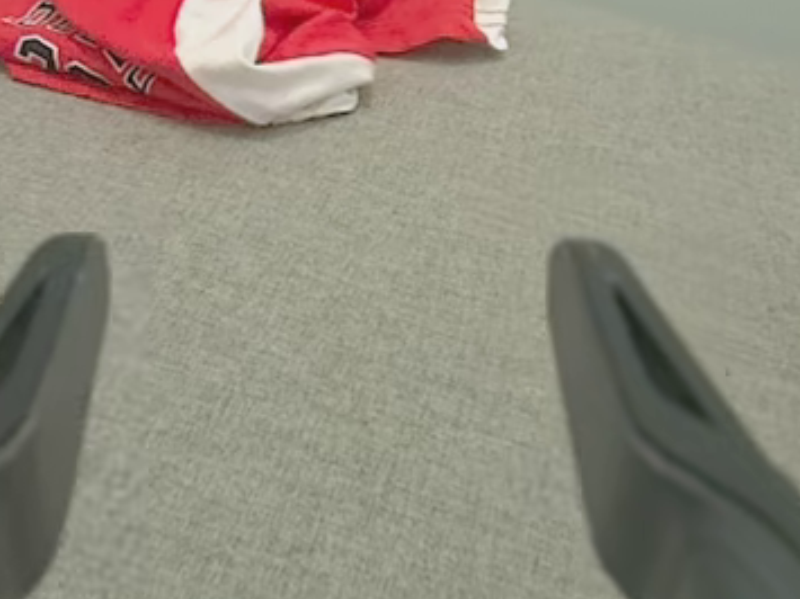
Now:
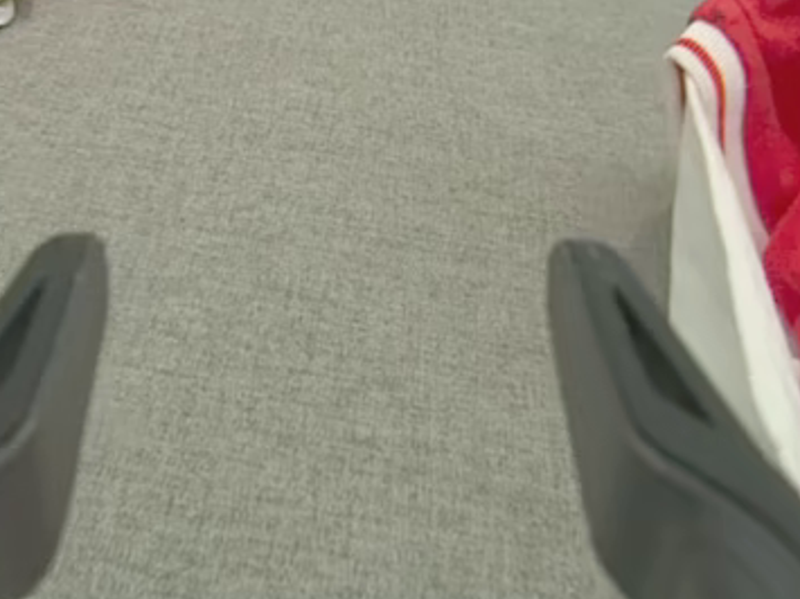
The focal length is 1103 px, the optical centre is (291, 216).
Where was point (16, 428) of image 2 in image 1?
on the gripper
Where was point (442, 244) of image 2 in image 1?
[764, 357]
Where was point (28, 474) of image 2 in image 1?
on the gripper
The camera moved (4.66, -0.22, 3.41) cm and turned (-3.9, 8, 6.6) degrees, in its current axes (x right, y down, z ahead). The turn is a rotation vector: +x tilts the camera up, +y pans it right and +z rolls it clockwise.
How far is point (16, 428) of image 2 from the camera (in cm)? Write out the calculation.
Same point in image 1: it moves with the camera, so can't triangulate
Depth by eye ≈ 8.2 cm
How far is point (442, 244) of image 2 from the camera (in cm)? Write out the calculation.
Same point in image 1: (764, 357)
Lens distortion: small
Corrected for the turn = (764, 357) rotated by (3.9, -8, -6.6) degrees = (597, 233)
Shift in x = 597 − 442 = 155 px
Pixels from centre = 597 − 291 = 306 px
Depth = (focal length × move right − pixels from centre × move ahead) / shift = (1103 × 4.66 − 306 × 3.41) / 155 = (5139.98 − 1043.46) / 155 = 4096.52 / 155 = 26.4 cm
